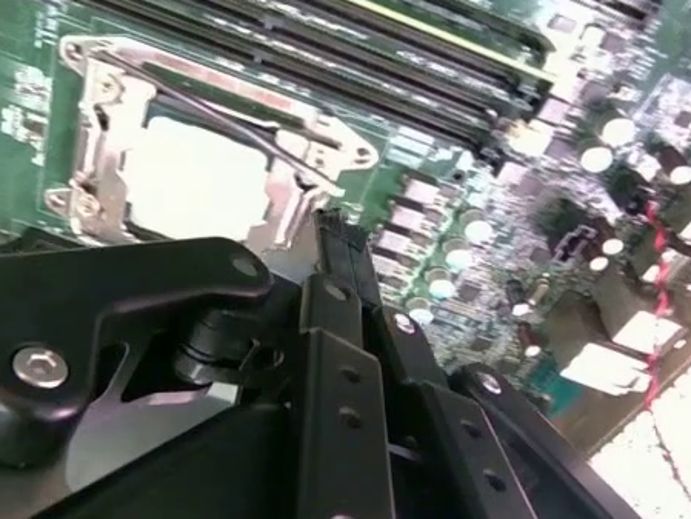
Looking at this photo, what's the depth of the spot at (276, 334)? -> I'd say 112mm.
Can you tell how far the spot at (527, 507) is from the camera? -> I'd say 84mm.
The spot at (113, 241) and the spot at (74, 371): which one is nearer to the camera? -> Looks like the spot at (74, 371).
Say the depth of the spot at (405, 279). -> About 228mm.
